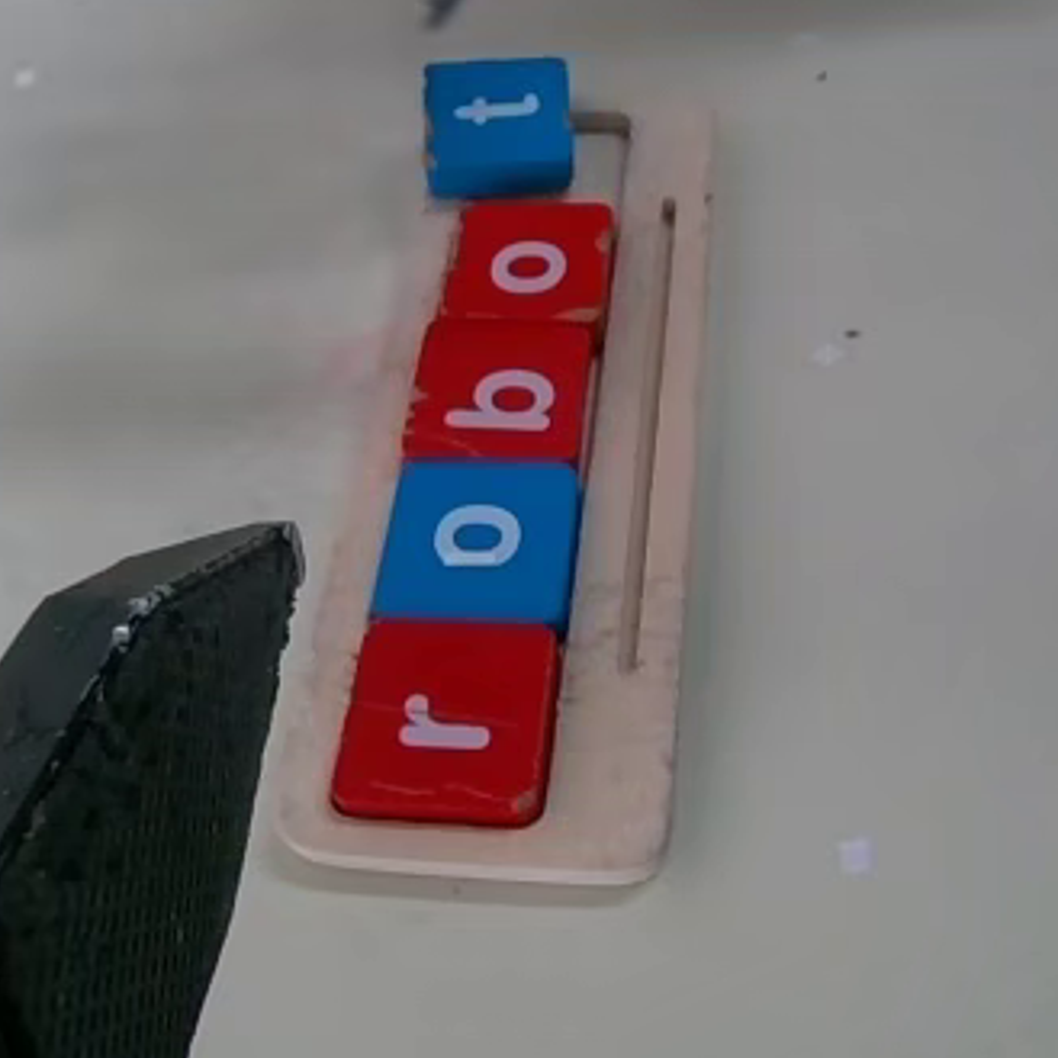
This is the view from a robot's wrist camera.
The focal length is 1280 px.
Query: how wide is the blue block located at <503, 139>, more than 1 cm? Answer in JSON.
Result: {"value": true}
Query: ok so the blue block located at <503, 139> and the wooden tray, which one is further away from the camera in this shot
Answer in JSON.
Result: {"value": "blue block"}
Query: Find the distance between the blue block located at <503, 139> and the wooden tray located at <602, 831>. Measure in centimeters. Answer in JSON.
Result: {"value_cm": 13.7}
